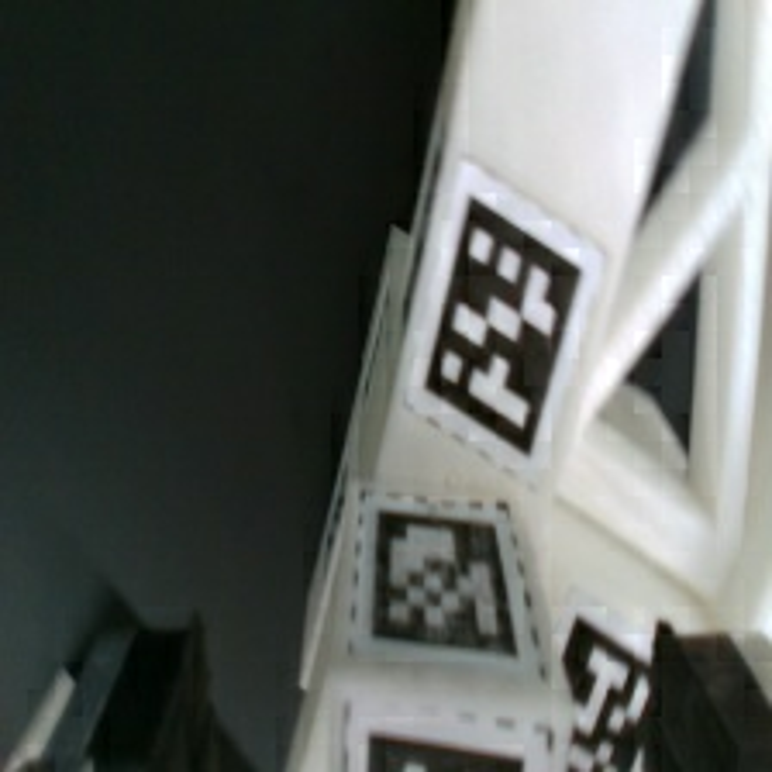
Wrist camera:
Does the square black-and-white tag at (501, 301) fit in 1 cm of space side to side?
no

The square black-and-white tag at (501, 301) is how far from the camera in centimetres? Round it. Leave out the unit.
9

